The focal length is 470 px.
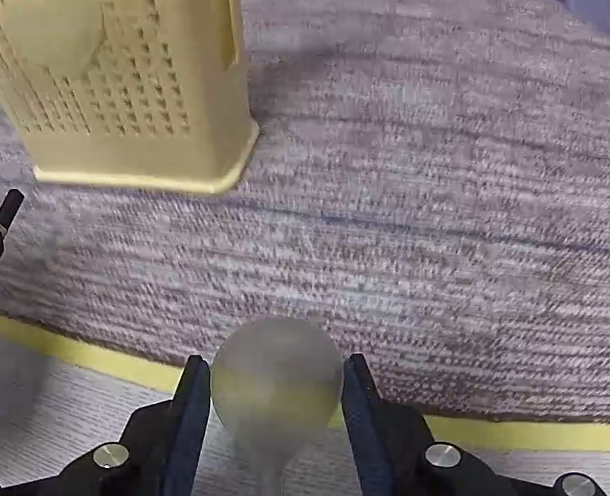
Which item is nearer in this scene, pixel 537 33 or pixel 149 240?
pixel 149 240

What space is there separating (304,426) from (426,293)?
86mm

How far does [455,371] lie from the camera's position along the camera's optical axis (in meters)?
0.16

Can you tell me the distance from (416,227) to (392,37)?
0.20 metres

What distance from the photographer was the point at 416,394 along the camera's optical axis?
0.15m

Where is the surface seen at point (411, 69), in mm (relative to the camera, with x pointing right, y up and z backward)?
(73, 121, -294)

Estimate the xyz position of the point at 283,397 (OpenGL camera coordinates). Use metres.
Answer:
(-0.005, -0.039, -0.118)

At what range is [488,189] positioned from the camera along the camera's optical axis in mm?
217

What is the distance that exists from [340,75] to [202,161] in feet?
0.42

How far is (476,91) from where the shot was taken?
0.28m

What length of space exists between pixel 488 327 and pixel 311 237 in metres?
0.09

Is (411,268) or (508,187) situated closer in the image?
(411,268)

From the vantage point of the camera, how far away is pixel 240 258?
19.8 cm

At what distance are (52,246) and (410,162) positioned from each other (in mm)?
187

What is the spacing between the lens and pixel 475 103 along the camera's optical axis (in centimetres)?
26.6

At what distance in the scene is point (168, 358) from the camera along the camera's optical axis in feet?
0.55

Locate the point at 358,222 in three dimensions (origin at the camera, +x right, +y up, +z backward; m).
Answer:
(0.024, 0.011, -0.208)

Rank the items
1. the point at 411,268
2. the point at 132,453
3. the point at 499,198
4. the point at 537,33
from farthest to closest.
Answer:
the point at 537,33
the point at 499,198
the point at 411,268
the point at 132,453

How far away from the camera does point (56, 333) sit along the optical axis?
176 mm

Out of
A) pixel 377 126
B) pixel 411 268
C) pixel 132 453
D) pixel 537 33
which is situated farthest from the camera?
pixel 537 33

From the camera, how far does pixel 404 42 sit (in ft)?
1.05

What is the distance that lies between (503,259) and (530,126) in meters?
0.11
